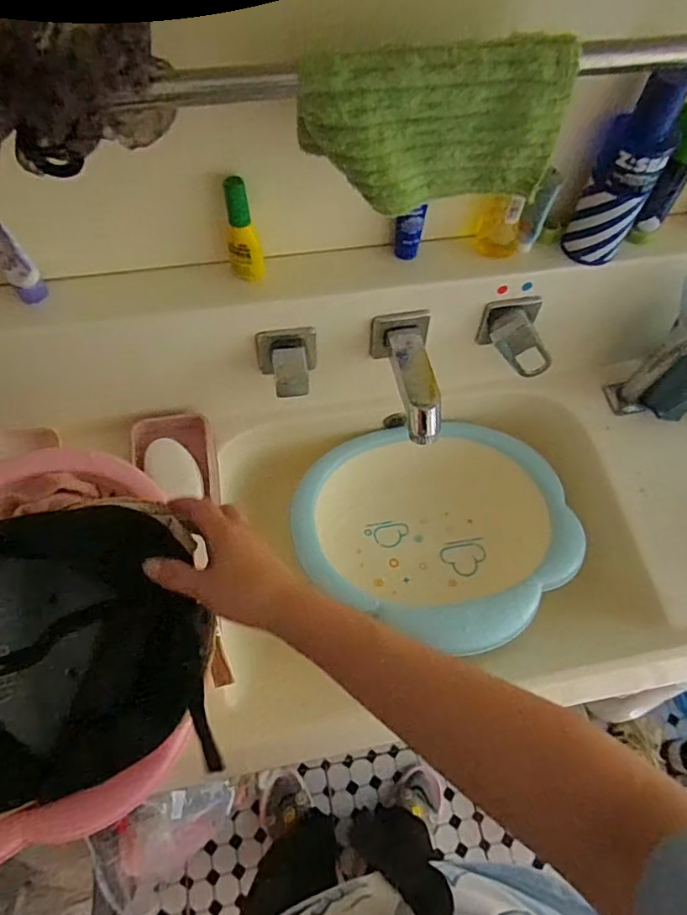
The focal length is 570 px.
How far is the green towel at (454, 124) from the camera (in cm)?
38.9
